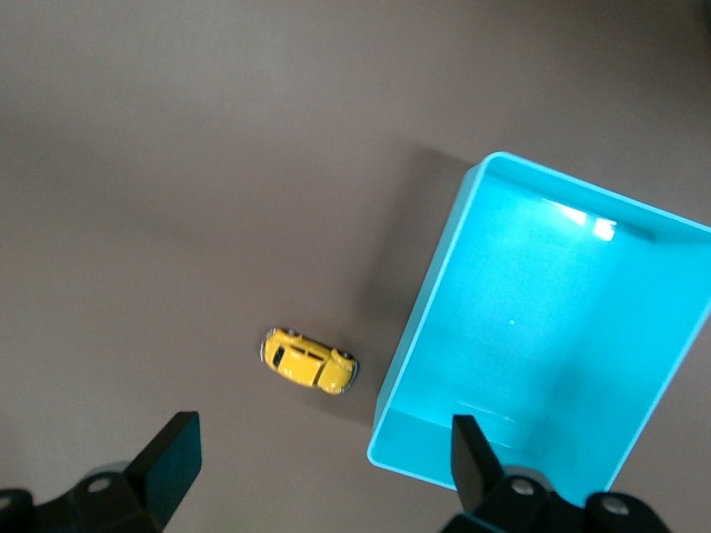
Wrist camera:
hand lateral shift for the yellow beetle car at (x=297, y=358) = 55 millimetres to the left
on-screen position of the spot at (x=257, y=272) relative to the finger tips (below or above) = above
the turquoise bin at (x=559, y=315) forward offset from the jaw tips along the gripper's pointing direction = 323 millimetres
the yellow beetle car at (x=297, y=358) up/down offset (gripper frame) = 78 millimetres down
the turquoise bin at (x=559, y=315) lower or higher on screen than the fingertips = higher
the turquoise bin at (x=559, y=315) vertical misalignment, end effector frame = 33 millimetres down
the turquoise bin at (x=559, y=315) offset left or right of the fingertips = 245 millimetres to the right
